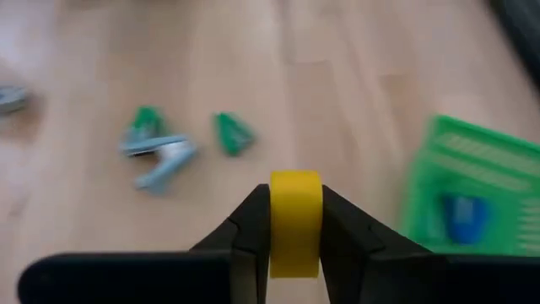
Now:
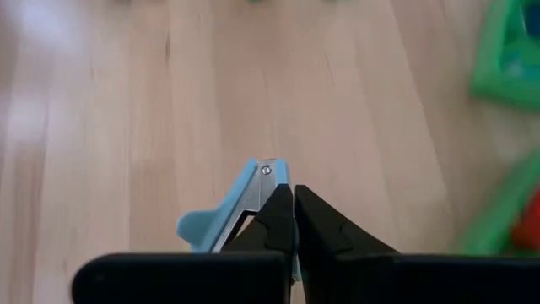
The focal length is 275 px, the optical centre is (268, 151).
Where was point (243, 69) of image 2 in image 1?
[111, 238]
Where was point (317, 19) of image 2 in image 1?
[213, 176]
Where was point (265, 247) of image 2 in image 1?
on the gripper
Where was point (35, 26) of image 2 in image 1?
out of view
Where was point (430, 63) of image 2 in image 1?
hidden
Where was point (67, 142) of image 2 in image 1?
out of view
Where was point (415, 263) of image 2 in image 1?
on the gripper
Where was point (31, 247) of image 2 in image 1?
out of view
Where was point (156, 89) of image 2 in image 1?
out of view
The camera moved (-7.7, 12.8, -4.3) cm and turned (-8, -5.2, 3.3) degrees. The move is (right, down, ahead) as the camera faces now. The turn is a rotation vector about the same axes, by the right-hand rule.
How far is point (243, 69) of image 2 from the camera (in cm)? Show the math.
In image 1: (111, 238)
Lens distortion: small
With the camera's turn undone = (111, 238) rotated by (8, 5.2, -3.3) degrees = (151, 202)
Disparity in y = 202 - 69 = 133 px
Pixels from centre = 202 - 151 = 51 px
Depth = (focal length · move down - pixels from centre · move ahead) / disparity = (275 · 12.8 - 51 · (-4.3)) / 133 = (3520 - (-219.3)) / 133 = 3739.3 / 133 = 28.1 cm
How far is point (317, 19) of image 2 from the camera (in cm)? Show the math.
In image 1: (213, 176)
Lens distortion: small
With the camera's turn undone = (213, 176) rotated by (8, 5.2, -3.3) degrees = (239, 140)
Disparity in y = 140 - 19 = 121 px
Pixels from centre = 140 - 151 = -11 px
Depth = (focal length · move down - pixels from centre · move ahead) / disparity = (275 · 12.8 - (-11) · (-4.3)) / 121 = (3520 - 47.3) / 121 = 3472.7 / 121 = 28.7 cm
